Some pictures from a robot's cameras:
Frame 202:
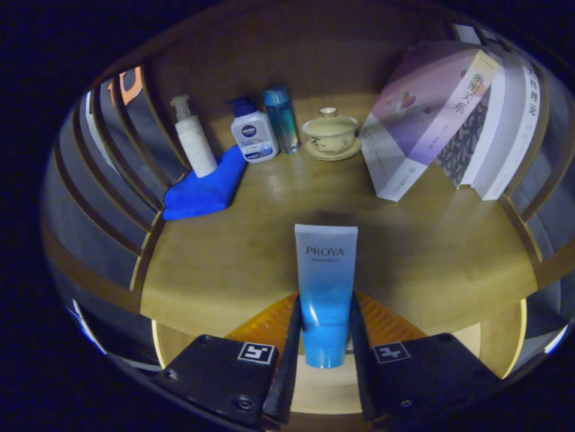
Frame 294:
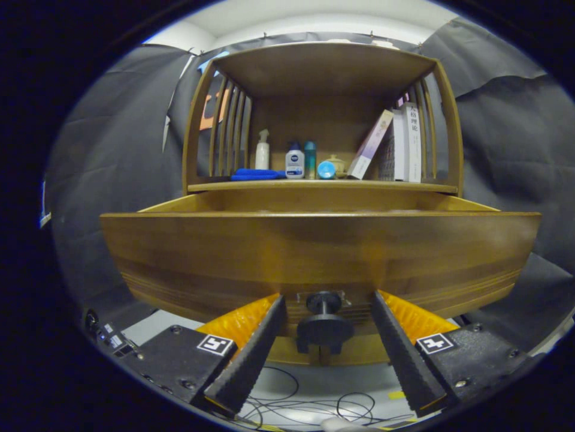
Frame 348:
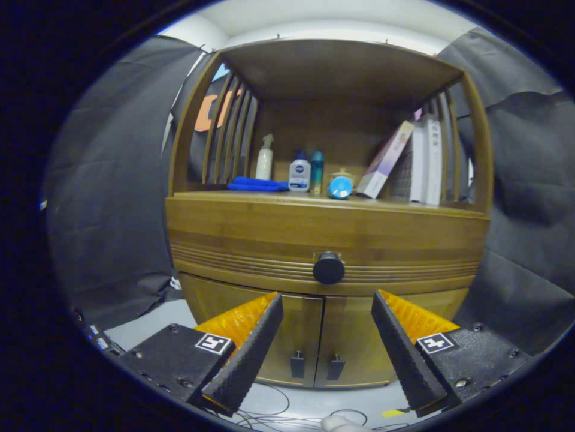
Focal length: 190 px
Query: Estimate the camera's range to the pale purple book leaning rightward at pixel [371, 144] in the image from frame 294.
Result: It's 43.0 centimeters away.
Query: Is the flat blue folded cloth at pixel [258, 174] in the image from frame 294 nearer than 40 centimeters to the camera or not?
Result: no
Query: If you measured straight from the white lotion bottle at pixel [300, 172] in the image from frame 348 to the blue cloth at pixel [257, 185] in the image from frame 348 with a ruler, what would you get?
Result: It's about 15.3 centimeters.
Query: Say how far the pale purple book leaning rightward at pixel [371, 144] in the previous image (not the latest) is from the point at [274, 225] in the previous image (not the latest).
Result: approx 43.1 centimeters
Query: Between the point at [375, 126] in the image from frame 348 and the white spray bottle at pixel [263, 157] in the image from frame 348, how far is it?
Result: About 40.7 centimeters.
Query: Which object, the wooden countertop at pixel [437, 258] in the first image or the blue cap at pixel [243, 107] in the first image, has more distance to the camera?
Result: It would be the blue cap.
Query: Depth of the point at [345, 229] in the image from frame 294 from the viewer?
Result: I'd estimate 12.0 centimeters.
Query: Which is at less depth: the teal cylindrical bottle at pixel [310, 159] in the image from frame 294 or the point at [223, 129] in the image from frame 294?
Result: Pretty sure it's the point at [223, 129] in the image from frame 294.
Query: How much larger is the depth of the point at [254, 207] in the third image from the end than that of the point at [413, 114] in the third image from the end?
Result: Around 12.4 centimeters deeper.
